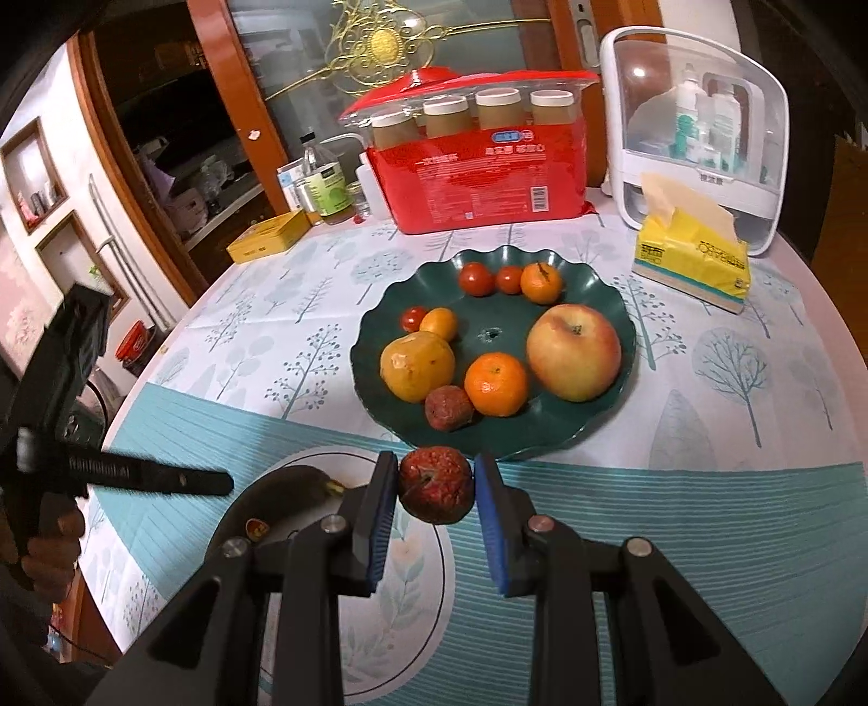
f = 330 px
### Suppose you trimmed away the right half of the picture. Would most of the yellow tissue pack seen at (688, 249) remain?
no

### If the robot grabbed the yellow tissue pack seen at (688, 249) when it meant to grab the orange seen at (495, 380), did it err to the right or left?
right

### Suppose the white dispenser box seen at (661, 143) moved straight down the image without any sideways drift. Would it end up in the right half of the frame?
yes

